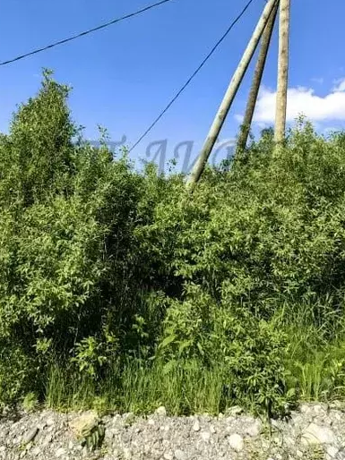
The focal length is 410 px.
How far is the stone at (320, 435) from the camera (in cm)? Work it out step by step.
Edge pixels: (301, 435), (334, 435)
True size ≈ 20.8 cm
Size in pixels = 334 - 301 = 33 px
Distance from the camera = focal length · true size / size in pixels = 410 · 20.8 / 33 = 258.4 cm
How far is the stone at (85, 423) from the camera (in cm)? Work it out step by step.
Edge pixels: (73, 433), (97, 412)
True size ≈ 22.1 cm
Size in pixels = √((97 - 73)² + (433 - 412)²) = 32 px
Distance from the camera = focal length · true size / size in pixels = 410 · 22.1 / 32 = 283.2 cm
